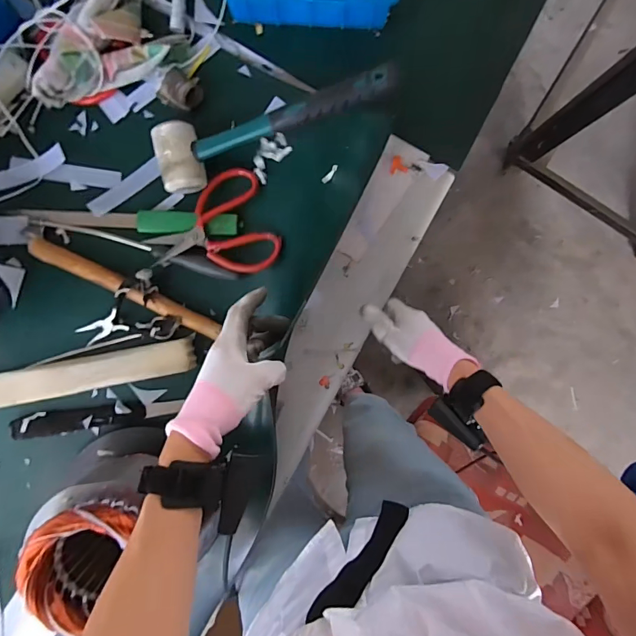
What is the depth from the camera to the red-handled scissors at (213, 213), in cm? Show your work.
Edge pixels: (166, 255), (280, 255)
True size parallel to the image plane ≈ 13.5 cm
Size in the image = 280 − 166 = 114 px
Focal length ≈ 420 px
Depth = focal length × true size ÷ size in the image = 420 × 13.5 ÷ 114 = 49.7 cm
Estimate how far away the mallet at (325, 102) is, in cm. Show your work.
Edge pixels: (154, 152), (398, 85)
True size parallel to the image plane ≈ 26.8 cm
Size in the image = √((398 − 154)² + (152 − 85)²) = 253 px
Depth = focal length × true size ÷ size in the image = 420 × 26.8 ÷ 253 = 44.5 cm
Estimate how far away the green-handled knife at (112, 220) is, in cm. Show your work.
Edge pixels: (14, 214), (239, 218)
True size parallel to the image plane ≈ 26.9 cm
Size in the image = √((239 − 14)² + (218 − 214)²) = 225 px
Depth = focal length × true size ÷ size in the image = 420 × 26.9 ÷ 225 = 50.2 cm
